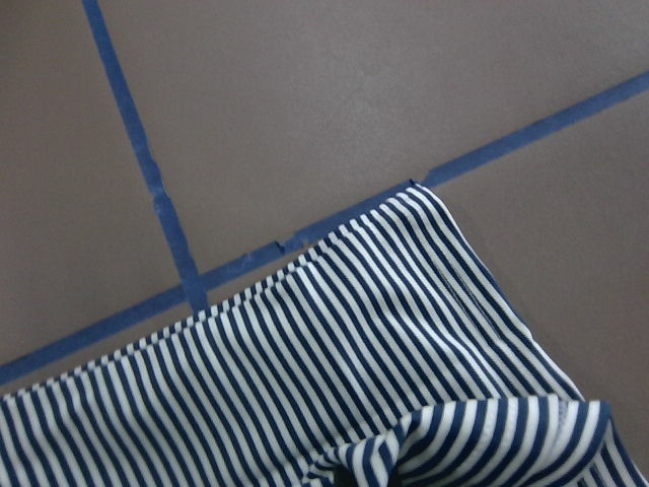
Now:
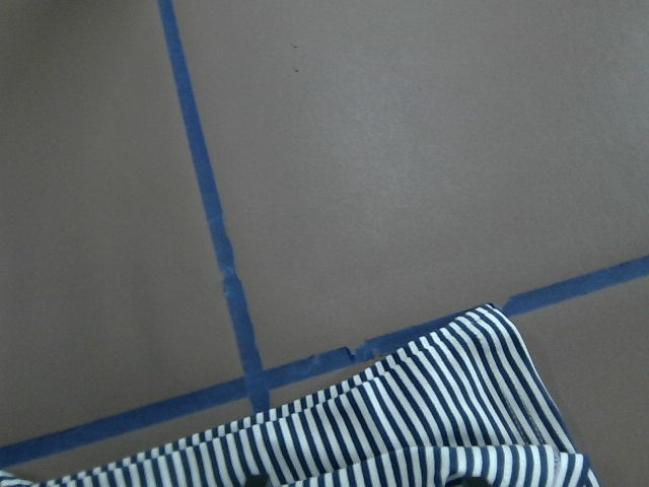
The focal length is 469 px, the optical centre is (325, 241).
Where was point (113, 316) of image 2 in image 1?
[51, 249]
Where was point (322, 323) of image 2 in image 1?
[252, 223]
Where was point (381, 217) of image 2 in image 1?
[300, 118]
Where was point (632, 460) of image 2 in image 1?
[560, 297]
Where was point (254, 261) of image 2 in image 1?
[180, 178]
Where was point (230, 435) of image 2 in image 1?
[172, 334]
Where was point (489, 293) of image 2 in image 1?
[409, 170]
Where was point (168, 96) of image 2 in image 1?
[82, 42]
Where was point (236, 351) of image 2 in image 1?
[172, 261]
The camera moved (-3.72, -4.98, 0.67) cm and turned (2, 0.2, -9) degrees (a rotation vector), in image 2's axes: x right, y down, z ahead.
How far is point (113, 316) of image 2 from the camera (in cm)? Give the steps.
Match in image 1: (51, 249)
Lens distortion: small
With the camera's turn undone = (51, 249) rotated by (-2, -0.2, 9) degrees = (50, 222)
Disparity in y = 222 − 316 = -94 px
Pixels from centre = 222 − 241 = -19 px
Depth = (focal length × move down − pixels from centre × move ahead) / disparity = (469 × (-4.98) − (-19) × 0.67) / (-94) = (-2335.62 − (-12.73)) / (-94) = -2322.89 / (-94) = 24.7 cm
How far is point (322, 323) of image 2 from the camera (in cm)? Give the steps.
Match in image 1: (252, 223)
Lens distortion: small
With the camera's turn undone = (252, 223) rotated by (-2, -0.2, 9) degrees = (253, 228)
Disparity in y = 228 − 323 = -95 px
Pixels from centre = 228 − 241 = -13 px
Depth = (focal length × move down − pixels from centre × move ahead) / disparity = (469 × (-4.98) − (-13) × 0.67) / (-95) = (-2335.62 − (-8.71)) / (-95) = -2326.91 / (-95) = 24.5 cm
